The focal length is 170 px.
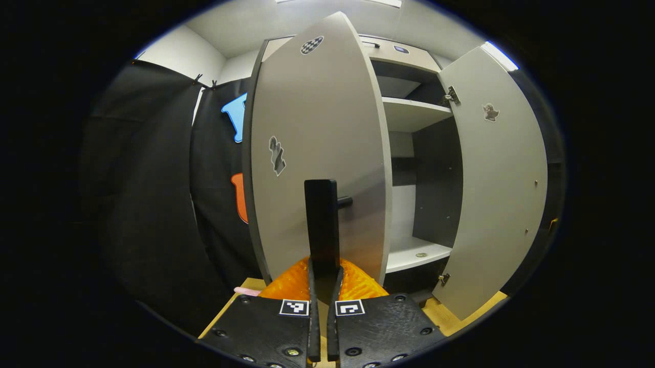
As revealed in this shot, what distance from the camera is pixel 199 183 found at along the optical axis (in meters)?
0.367

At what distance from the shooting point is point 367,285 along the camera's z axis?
8.5 cm

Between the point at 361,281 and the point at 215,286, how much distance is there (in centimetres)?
56.0

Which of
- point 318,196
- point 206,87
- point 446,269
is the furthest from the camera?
point 206,87

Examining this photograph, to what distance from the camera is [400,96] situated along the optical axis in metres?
0.268

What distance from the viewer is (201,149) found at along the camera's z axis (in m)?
0.363

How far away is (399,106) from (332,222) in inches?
6.95

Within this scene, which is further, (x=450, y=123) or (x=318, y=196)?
(x=450, y=123)

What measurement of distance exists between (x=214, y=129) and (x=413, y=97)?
51.3 cm

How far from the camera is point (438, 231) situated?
0.218 metres

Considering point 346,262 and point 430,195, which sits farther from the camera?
point 430,195

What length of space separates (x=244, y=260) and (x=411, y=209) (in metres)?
0.467

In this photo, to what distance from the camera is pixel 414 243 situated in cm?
25.0

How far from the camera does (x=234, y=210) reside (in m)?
0.386

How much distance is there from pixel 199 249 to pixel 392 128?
0.597 metres

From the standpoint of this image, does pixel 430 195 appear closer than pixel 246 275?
Yes

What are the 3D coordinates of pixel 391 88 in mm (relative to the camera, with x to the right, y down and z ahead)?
(125, -211, 241)

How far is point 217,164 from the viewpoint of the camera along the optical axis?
375 millimetres

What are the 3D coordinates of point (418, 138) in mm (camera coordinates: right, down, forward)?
(178, -104, 266)

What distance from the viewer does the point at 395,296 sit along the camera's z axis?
0.061 m

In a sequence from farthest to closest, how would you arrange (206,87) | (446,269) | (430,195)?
1. (206,87)
2. (430,195)
3. (446,269)

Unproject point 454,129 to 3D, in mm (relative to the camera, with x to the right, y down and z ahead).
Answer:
(187, -94, 169)

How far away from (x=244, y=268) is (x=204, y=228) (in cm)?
18.1
